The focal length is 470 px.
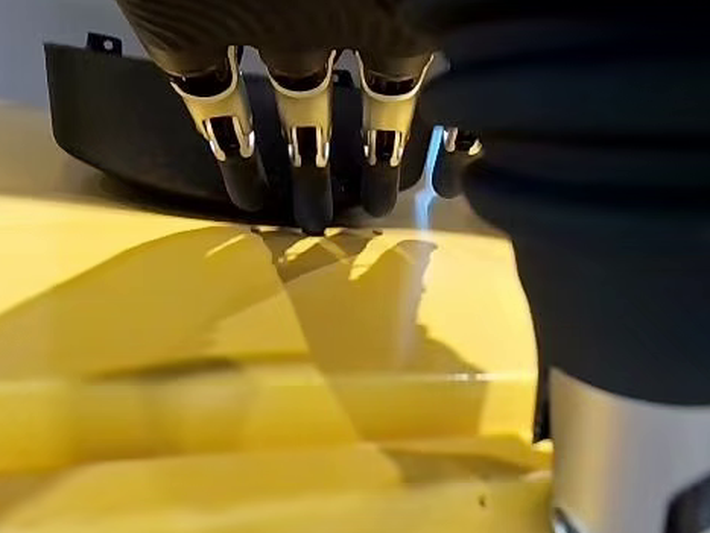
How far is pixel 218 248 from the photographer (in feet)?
0.42

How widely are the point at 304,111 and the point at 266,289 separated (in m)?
0.06

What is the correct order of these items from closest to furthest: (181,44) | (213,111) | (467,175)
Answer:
(467,175) → (181,44) → (213,111)

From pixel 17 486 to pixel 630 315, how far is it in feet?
0.24

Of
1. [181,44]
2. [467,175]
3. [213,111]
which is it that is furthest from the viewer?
[213,111]

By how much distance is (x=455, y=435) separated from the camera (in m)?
0.08

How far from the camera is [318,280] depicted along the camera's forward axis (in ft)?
0.37

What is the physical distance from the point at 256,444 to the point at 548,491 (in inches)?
1.62

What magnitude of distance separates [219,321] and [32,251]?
0.05 m

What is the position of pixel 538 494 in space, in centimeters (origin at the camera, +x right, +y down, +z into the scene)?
(2.5, 3.1, 6.4)

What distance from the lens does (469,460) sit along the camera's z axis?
67 mm

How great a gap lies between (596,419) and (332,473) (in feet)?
0.11

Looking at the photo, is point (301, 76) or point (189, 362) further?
point (301, 76)

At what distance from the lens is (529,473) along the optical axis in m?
0.07

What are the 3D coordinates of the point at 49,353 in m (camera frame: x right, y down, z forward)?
(-0.047, 0.013, 0.070)

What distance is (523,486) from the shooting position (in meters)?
0.06

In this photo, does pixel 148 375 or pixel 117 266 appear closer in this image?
pixel 148 375

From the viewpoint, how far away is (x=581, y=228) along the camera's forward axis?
51mm

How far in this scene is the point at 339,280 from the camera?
0.11 meters

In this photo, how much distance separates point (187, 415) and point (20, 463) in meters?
0.02

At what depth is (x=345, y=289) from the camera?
0.11 metres

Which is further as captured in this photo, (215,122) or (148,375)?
(215,122)

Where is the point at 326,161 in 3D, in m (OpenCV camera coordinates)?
(-0.009, -0.034, 0.155)
